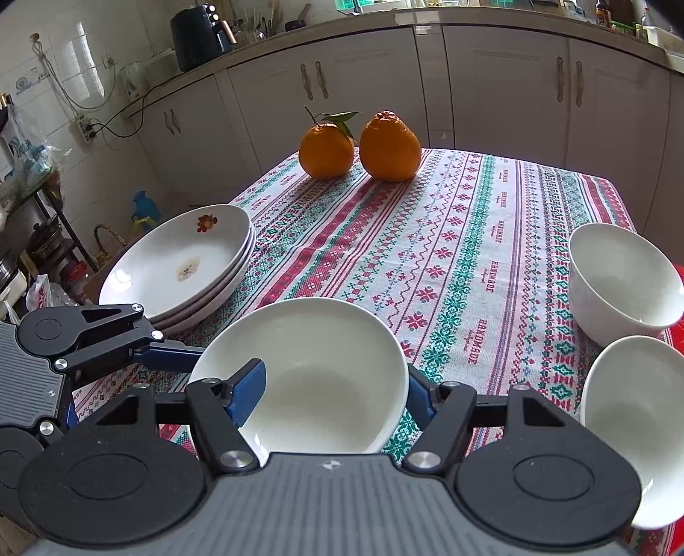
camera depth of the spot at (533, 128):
726 millimetres
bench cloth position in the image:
(470, 256)
